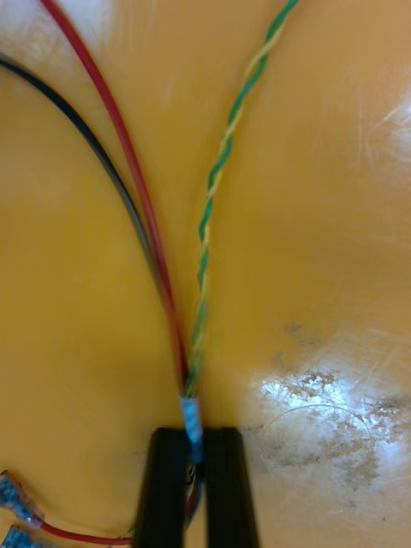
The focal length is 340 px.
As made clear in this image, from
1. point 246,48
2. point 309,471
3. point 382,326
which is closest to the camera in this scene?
point 246,48

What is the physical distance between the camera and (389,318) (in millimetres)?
81

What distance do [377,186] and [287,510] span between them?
0.107 metres

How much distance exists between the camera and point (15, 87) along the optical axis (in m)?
0.064

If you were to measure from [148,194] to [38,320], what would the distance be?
0.044 meters

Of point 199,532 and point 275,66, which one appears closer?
point 275,66

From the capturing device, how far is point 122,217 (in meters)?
0.074

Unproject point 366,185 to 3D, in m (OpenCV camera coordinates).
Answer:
(0.034, -0.018, 0.069)

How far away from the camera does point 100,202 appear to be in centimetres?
7.3

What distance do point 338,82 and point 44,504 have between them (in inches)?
5.95

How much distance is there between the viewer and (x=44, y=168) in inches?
2.76

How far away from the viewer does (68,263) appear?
7.9cm

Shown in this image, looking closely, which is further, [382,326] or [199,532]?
[199,532]

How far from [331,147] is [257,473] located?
0.316 feet

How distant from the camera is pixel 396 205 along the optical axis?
2.75 inches

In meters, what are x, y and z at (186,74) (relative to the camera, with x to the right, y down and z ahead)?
(-0.002, -0.037, 0.062)

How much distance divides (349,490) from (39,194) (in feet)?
0.407

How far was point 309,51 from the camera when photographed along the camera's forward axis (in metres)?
0.060

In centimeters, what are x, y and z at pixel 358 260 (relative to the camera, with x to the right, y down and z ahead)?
(3.6, -0.3, 7.5)

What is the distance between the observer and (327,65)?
61mm

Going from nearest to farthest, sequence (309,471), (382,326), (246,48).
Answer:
1. (246,48)
2. (382,326)
3. (309,471)
